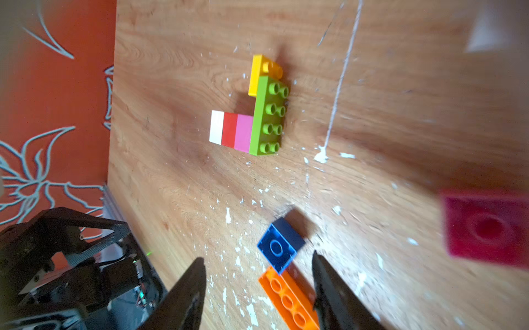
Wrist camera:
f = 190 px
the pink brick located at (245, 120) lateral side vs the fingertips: left
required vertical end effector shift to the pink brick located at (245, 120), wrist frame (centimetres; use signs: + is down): -4.2
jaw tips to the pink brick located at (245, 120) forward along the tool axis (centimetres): 10.8
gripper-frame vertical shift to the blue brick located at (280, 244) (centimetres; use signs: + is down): 5.1
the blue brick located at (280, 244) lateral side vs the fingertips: right
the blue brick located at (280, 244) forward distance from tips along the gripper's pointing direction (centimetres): 5.6
